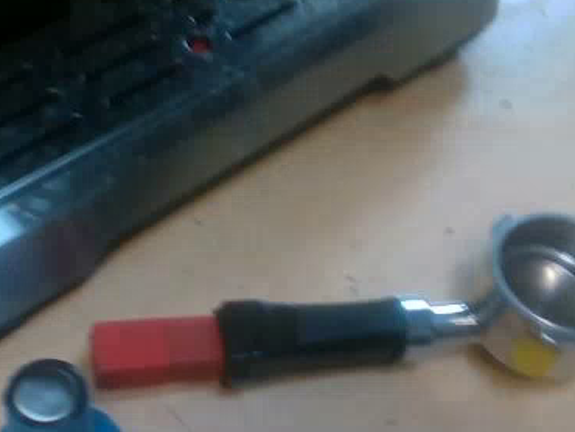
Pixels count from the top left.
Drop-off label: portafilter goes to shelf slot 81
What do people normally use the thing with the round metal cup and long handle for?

It holds ground coffee while an espresso machine pushes hot water through it.

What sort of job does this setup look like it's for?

Making espresso coffee

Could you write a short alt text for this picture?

A metal portafilter with a black and red handle lies on a light tabletop beside a dark machine.

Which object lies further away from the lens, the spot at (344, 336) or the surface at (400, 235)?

the surface at (400, 235)

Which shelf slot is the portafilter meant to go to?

Slot 81

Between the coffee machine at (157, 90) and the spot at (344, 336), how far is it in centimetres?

about 11.9 cm

